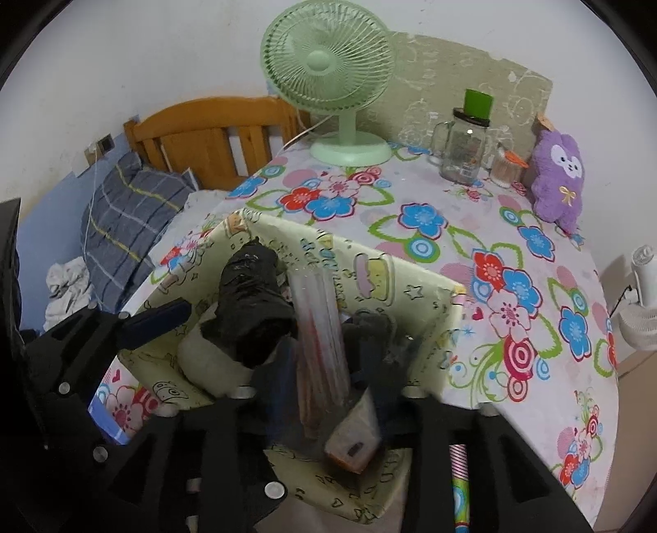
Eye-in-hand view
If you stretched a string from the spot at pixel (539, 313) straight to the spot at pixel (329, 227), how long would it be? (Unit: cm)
Around 30.8 cm.
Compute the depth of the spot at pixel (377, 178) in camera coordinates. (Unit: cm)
Around 41.7 cm.
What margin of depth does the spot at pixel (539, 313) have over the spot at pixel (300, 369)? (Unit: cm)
Around 7.6 cm.
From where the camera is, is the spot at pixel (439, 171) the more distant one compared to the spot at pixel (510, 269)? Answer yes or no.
Yes.
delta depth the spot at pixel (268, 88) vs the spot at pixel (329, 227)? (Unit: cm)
Around 18.0 cm.
